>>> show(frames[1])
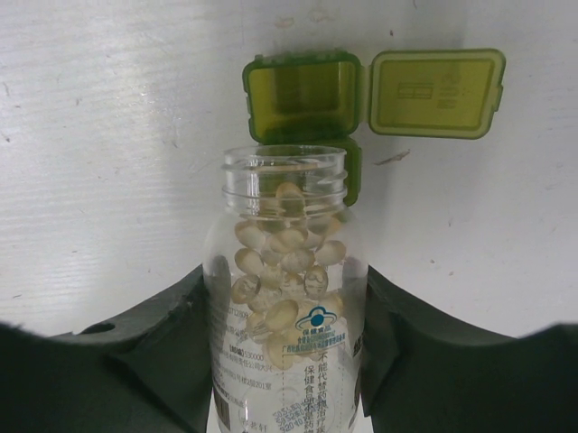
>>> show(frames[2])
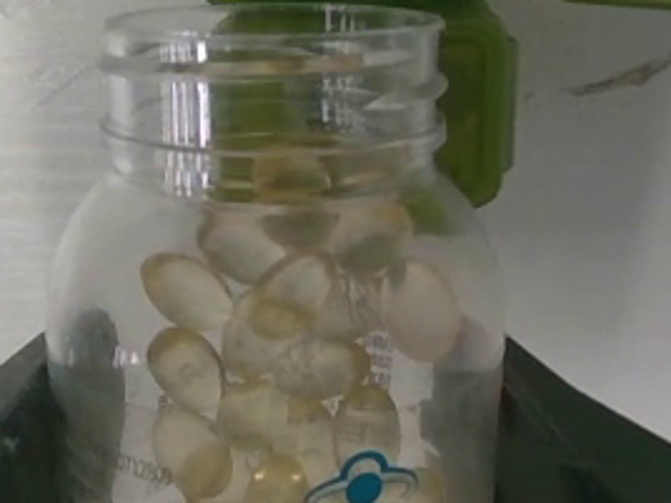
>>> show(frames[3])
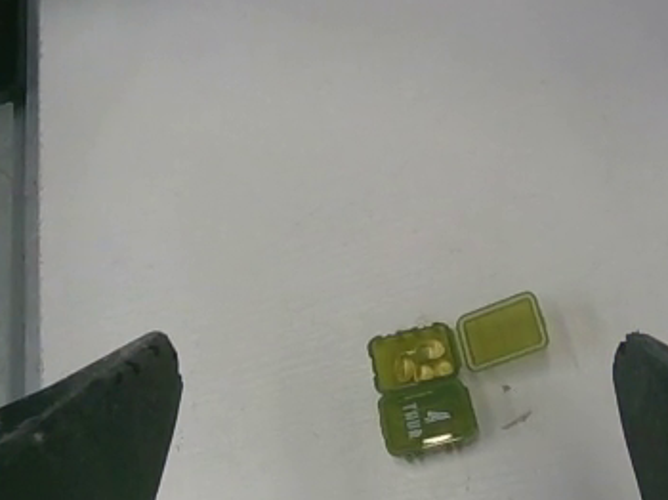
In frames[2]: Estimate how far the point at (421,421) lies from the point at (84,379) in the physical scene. around 1.4 inches
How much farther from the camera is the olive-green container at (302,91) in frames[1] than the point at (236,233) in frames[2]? 1.1 inches
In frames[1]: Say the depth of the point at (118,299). around 7.8 inches
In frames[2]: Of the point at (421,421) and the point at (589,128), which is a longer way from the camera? the point at (589,128)
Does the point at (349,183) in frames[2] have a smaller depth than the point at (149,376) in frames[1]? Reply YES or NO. NO
